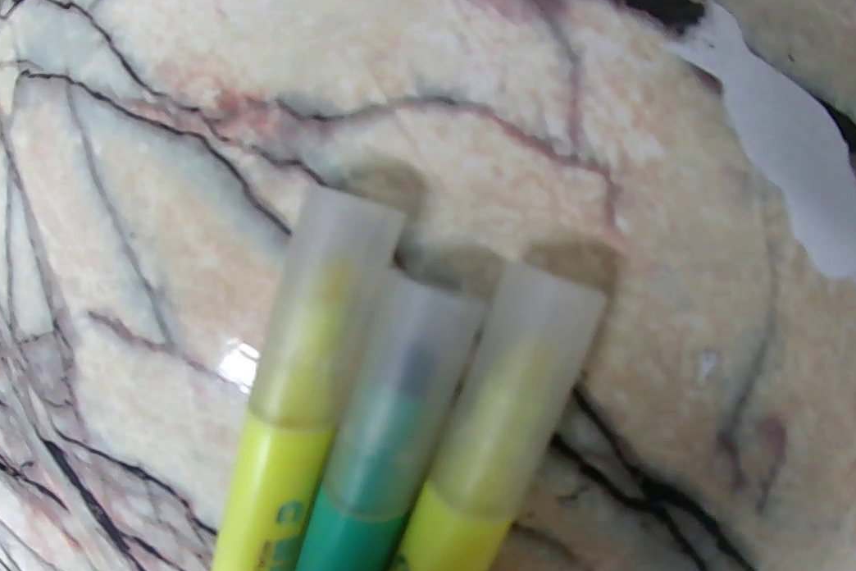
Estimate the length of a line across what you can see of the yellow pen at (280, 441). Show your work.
Actual span ≈ 1.4 cm
Edge pixels: (243, 430), (325, 456)
Apparent span = √((325 − 243)² + (456 − 430)²) = 86 px
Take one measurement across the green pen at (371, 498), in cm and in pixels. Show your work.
Actual span ≈ 1.4 cm
Edge pixels: (322, 481), (407, 512)
Apparent span = √((407 − 322)² + (512 − 481)²) = 90 px
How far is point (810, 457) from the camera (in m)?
0.073
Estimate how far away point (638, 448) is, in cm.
8.1
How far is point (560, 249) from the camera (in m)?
0.078
